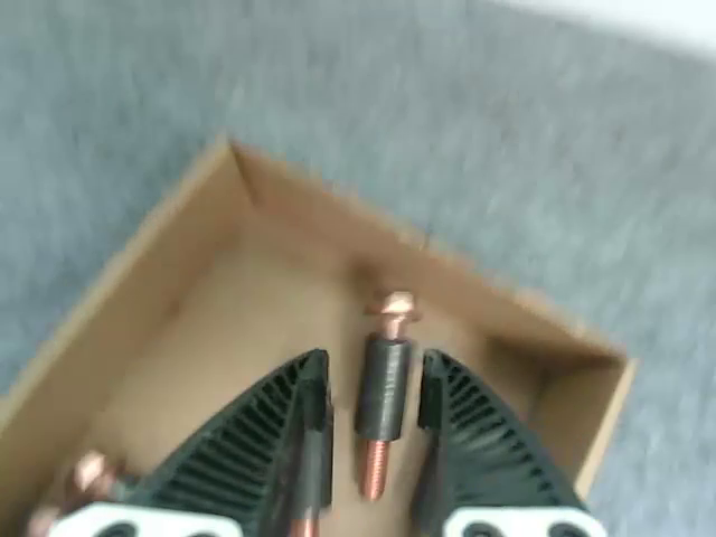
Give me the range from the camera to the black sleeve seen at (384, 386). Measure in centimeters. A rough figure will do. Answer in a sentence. The black sleeve seen at (384, 386) appears at a camera distance of 18 cm.
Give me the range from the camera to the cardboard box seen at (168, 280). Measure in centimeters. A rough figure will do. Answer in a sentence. The cardboard box seen at (168, 280) appears at a camera distance of 18 cm.
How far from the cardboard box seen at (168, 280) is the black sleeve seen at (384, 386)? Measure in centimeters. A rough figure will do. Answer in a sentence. The estimated distance from the cardboard box seen at (168, 280) to the black sleeve seen at (384, 386) is 9 cm.
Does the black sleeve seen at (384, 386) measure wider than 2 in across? No
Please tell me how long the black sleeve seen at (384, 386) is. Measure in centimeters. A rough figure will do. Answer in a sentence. The physical length of the black sleeve seen at (384, 386) comes to roughly 3 cm.
